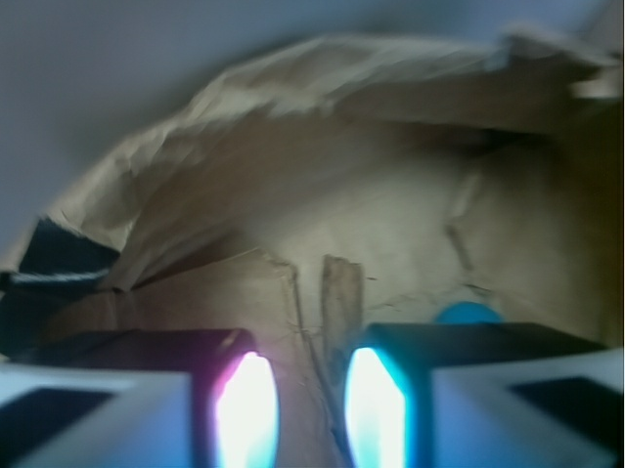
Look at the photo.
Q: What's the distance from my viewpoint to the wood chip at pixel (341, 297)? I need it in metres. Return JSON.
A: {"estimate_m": 0.184}
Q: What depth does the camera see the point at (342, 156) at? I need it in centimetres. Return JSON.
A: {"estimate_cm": 18.3}
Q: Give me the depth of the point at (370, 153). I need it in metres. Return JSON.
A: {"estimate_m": 0.188}
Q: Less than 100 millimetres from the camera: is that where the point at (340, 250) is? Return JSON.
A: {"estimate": false}
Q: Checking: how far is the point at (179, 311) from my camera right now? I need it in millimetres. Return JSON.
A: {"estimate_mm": 183}
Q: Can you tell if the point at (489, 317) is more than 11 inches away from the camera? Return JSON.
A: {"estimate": false}
